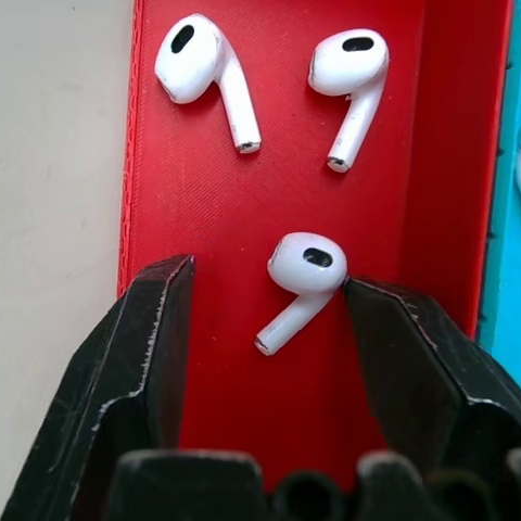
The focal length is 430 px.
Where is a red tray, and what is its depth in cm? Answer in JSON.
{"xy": [406, 214], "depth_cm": 10.9}
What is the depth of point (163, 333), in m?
0.067
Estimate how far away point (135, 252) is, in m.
0.109
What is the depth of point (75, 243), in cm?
10.8
